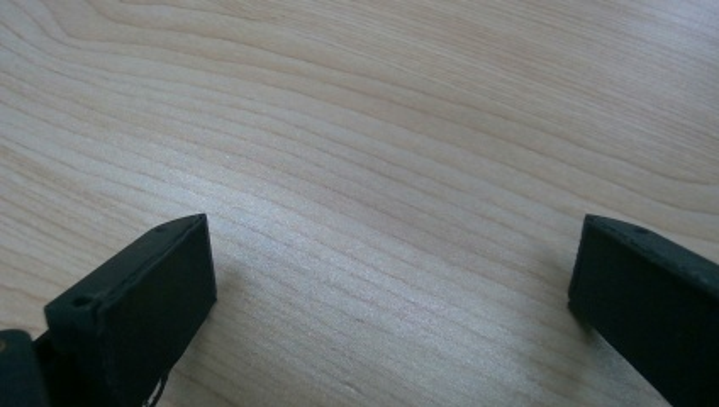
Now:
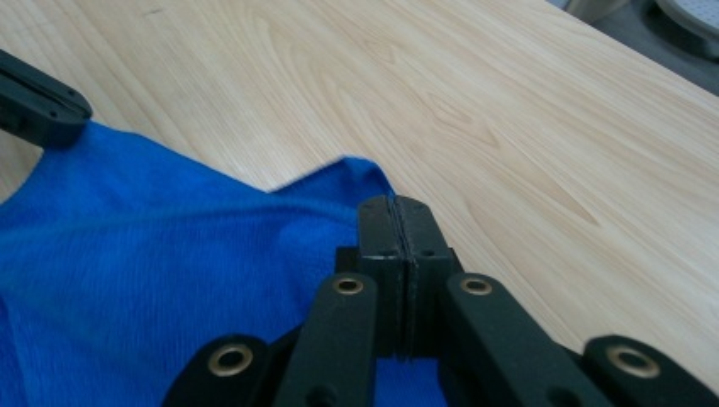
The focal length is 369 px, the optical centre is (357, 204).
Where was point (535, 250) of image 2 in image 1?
out of view
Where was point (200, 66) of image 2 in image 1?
out of view
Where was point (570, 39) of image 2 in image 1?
out of view
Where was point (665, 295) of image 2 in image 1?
out of view
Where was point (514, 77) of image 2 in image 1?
out of view
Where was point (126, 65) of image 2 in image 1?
out of view
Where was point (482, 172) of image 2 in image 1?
out of view
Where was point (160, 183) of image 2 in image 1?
out of view
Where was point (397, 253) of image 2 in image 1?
on the gripper
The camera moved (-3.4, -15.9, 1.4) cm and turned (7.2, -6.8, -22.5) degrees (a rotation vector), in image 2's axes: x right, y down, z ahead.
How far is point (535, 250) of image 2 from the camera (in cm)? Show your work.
In image 1: out of view, so can't triangulate
Depth ≈ 19.5 cm
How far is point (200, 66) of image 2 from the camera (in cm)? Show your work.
In image 1: out of view, so can't triangulate
Depth ≈ 25.0 cm
